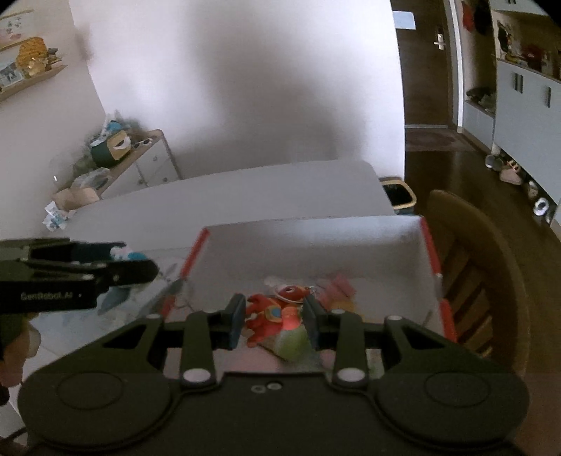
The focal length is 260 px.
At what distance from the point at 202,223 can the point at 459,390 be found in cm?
53.8

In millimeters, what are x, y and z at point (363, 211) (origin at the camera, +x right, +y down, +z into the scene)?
(162, -67, 521)

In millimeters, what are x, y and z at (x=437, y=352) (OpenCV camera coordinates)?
(44, 31, 61)

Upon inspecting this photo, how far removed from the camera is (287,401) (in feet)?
0.157

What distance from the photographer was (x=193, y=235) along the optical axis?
0.500m

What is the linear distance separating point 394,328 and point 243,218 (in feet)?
1.556

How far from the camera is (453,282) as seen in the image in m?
0.356

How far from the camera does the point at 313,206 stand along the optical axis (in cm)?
54.8

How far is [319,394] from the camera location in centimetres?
5.1

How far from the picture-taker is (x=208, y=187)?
0.661 m

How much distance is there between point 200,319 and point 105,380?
0.151 feet

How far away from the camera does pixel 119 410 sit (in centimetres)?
3.8

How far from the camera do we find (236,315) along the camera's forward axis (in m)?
0.105

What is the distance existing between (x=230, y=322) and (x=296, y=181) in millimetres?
582

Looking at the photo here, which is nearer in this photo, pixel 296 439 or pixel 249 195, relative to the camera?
pixel 296 439

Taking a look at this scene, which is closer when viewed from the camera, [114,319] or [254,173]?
[114,319]

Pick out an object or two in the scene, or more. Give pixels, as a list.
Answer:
- red toy (271,315)

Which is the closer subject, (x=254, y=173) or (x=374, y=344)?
(x=374, y=344)
